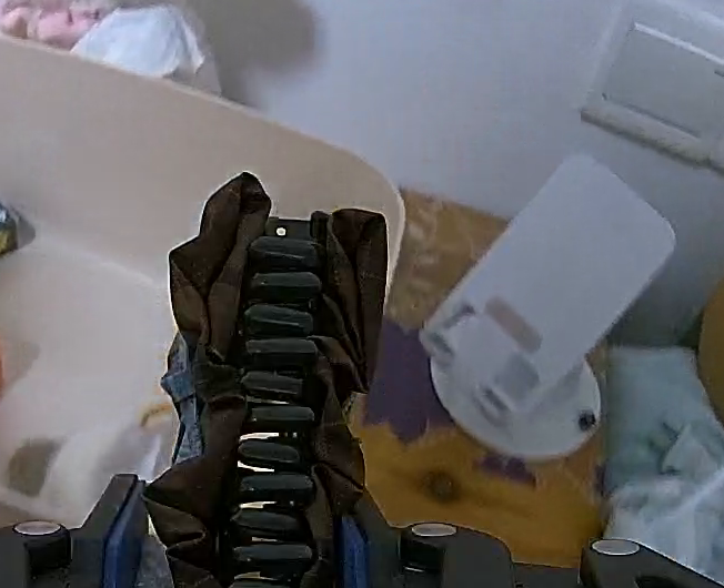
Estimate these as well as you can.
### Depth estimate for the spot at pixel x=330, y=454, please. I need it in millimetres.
Approx. 124 millimetres

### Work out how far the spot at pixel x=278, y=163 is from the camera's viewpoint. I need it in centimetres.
Approx. 35.7 centimetres

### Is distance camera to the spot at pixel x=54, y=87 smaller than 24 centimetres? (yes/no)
No

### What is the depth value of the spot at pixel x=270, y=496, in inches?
Approx. 4.7 inches

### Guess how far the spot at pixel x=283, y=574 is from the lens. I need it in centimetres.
Approx. 11.3 centimetres

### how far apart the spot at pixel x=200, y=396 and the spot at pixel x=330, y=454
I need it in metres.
Approx. 0.022 metres

